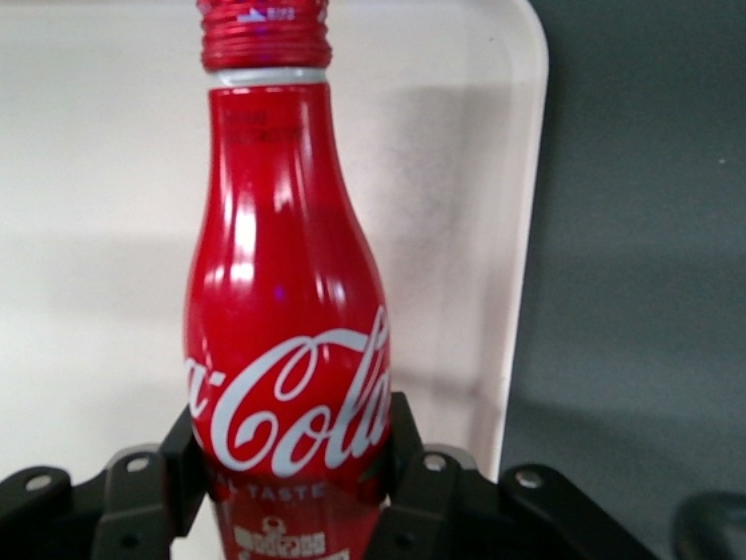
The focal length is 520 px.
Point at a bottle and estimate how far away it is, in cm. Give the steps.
Location: (285, 323)
Edge pixels: (192, 267), (374, 267)
Span in pixels = 374 - 192 = 182 px
Physical span: about 4.0 cm
Depth = focal length * physical span / span in pixels = 520 * 4.0 / 182 = 11.4 cm
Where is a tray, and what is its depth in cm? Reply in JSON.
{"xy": [48, 346], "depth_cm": 22.7}
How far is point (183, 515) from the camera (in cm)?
11.5
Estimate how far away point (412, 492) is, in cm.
9.5
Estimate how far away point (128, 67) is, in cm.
20.9
